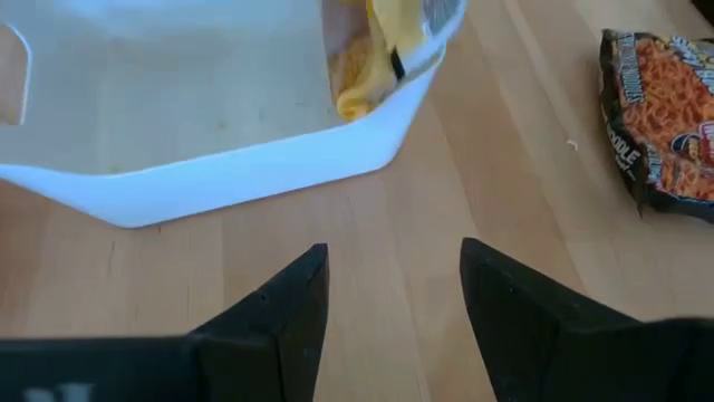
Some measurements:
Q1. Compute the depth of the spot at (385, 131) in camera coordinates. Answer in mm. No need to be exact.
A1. 170 millimeters.

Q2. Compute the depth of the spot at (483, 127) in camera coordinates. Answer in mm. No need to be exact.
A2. 234 millimeters.

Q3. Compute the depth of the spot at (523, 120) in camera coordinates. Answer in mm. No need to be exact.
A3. 238 millimeters.

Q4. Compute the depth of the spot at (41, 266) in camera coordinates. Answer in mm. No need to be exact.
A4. 188 millimeters.

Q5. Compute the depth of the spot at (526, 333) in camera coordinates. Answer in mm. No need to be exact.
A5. 71 millimeters.

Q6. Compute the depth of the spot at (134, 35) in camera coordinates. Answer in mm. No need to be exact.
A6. 250 millimeters.

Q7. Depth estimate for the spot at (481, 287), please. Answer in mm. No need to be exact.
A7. 89 millimeters or so.

